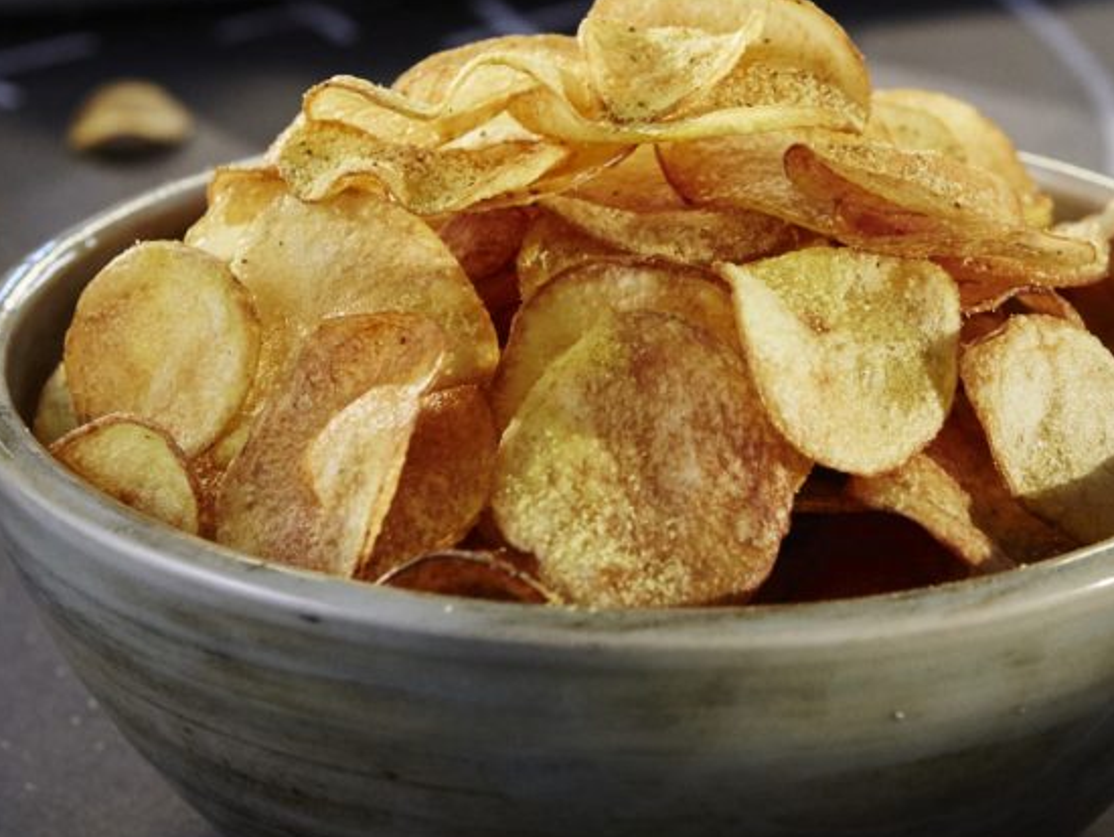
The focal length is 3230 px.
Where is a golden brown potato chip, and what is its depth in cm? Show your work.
Location: (936, 213)
Endpoints: (782, 159), (1106, 270)
Size in pixels = √((1106 − 782)² + (270 − 159)²) = 342 px
Real size ≈ 5.2 cm
Depth = focal length × real size ÷ size in pixels = 3230 × 5.2 ÷ 342 = 49.1 cm
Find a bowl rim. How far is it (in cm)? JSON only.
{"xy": [673, 633], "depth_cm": 42.4}
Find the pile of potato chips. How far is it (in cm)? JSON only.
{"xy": [641, 331], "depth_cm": 46.8}
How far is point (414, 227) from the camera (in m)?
0.485
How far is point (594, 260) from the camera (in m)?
0.478
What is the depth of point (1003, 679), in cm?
43.8
